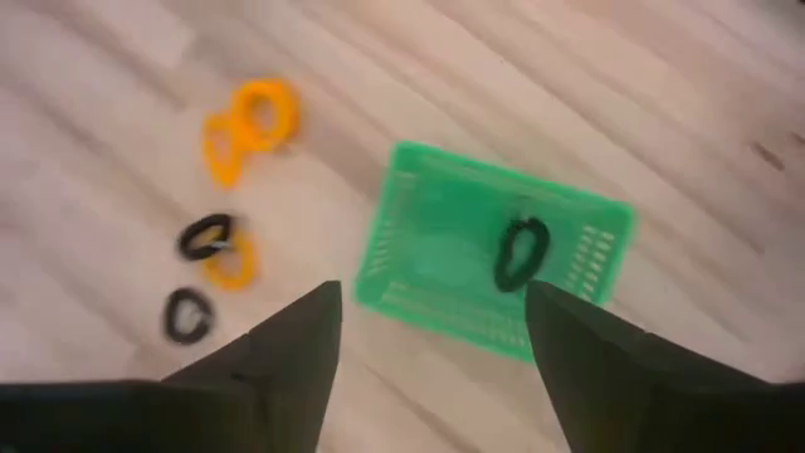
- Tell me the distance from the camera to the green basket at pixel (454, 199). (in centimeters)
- 31 centimetres
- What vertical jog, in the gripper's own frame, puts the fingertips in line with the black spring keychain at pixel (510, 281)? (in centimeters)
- 9 centimetres down
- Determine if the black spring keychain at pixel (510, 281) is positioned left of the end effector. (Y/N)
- N
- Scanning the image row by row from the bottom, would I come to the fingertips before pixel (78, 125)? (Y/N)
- Y
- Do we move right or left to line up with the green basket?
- Right
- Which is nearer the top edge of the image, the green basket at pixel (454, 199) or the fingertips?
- The green basket at pixel (454, 199)
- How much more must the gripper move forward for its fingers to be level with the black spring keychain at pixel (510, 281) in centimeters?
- 17 centimetres
